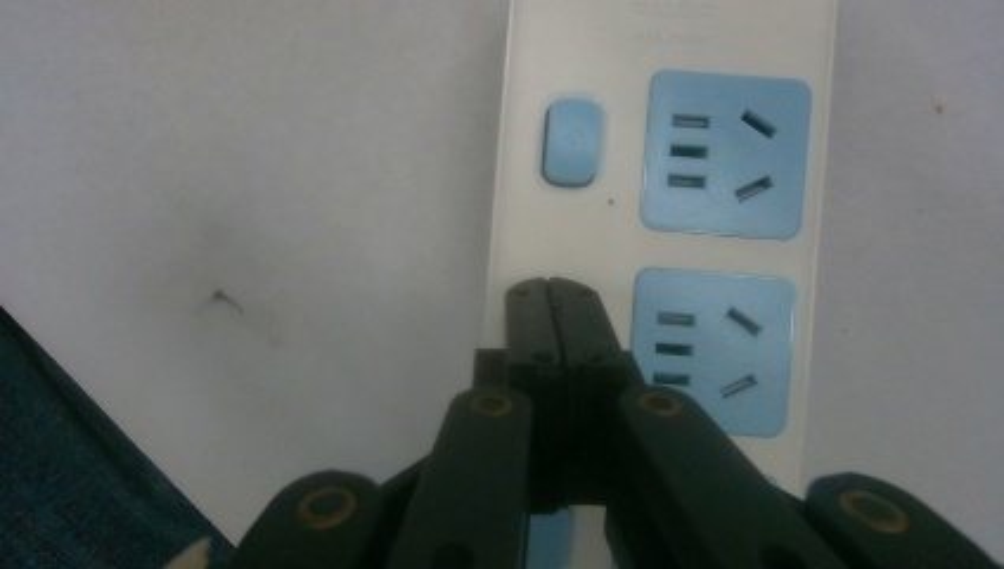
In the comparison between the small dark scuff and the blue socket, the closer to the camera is the blue socket.
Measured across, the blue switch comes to 1.2 cm.
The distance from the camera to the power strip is 10.9 cm.
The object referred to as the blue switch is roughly 1.8 cm long.
